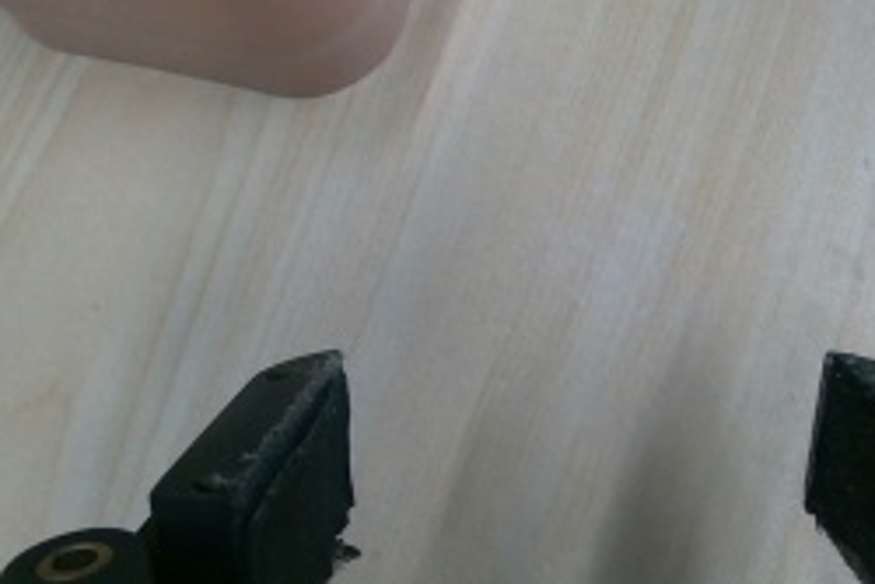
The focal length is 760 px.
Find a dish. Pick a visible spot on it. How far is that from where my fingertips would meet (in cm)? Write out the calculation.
Where the fingertips would meet: at (579, 407), depth ≈ 11.4 cm
Dish: at (208, 5), depth ≈ 12.6 cm
Forward = object depth - fingertip depth = 12.6 - 11.4 = 1.2 cm
Right of the fingertips ≈ -6.1 cm
Down from the fingertips ≈ -6.6 cm
Total distance = √(forward² + right² + down²) = √(1.2² + (-6.1)² + (-6.6)²) = 9.1 cm
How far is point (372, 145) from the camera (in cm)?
14.7
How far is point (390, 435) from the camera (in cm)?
13.7
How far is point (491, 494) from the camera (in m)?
0.134
